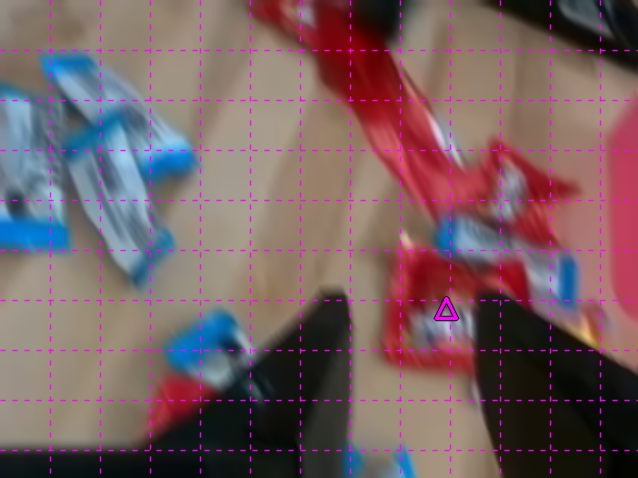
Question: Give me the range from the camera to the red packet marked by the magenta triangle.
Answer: approx. 31.9cm

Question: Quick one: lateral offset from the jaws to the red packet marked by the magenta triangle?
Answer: 3.0cm to the right

